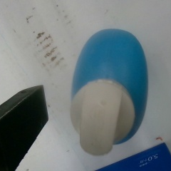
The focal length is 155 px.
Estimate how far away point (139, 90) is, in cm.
9.8
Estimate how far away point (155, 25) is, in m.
0.240
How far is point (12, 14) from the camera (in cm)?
26.0
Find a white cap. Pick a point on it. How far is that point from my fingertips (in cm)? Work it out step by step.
Where the fingertips would meet: pixel (120, 95), depth ≈ 11.4 cm
White cap: pixel (103, 118), depth ≈ 6.9 cm
Ahead = object depth − fingertip depth = 6.9 − 11.4 = -4.5 cm
Right of the fingertips ≈ -1.1 cm
Down from the fingertips ≈ 0.7 cm
Straight-line distance = √(ahead² + right² + down²) = √((-4.5)² + (-1.1)² + 0.7²) = 4.7 cm
